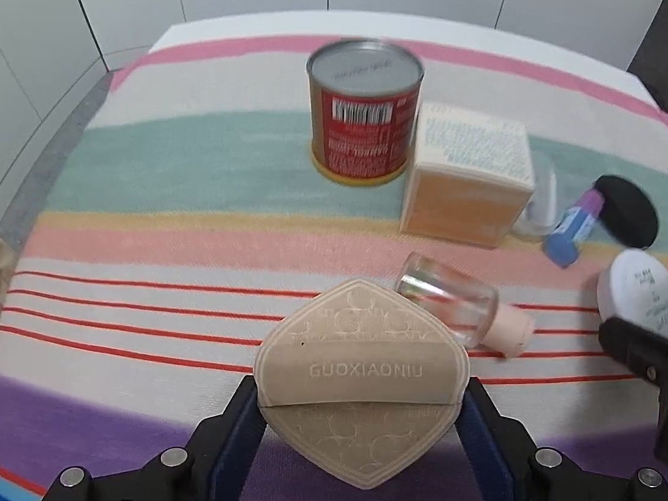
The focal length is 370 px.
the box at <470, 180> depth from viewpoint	13.9 cm
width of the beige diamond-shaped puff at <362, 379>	6.2 cm
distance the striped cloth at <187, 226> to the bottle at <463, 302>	14.2 cm
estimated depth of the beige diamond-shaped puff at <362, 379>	11.1 cm
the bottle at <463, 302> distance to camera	14.5 cm
